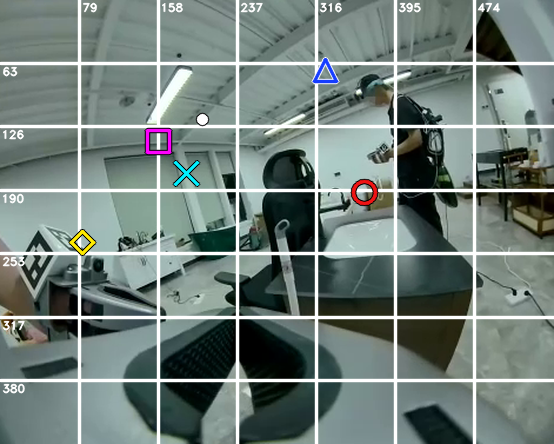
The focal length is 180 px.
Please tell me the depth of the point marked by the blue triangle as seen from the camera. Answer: 2.73 metres
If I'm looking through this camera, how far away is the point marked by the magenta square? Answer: 2.83 metres
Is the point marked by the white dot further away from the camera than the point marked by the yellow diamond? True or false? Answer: true
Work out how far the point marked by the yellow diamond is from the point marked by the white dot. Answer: 3.02 metres
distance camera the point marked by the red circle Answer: 4.12 metres
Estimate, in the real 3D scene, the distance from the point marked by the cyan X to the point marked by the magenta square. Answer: 0.92 metres
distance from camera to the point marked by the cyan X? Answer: 3.49 metres
